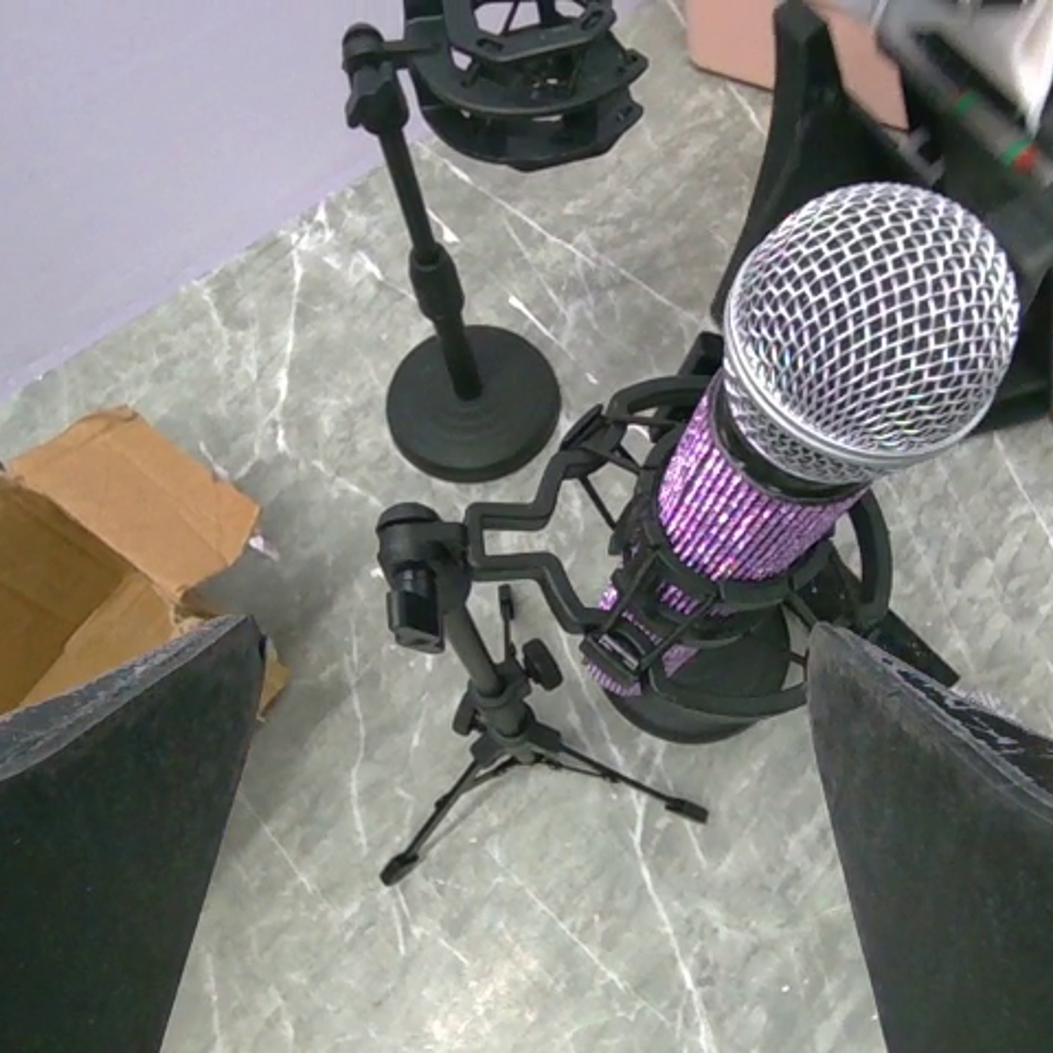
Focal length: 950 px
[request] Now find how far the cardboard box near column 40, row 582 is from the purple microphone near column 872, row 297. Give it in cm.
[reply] approx. 49.8 cm
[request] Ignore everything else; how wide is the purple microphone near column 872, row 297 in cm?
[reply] approx. 4.4 cm
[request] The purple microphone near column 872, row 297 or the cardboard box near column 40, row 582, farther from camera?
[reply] the cardboard box
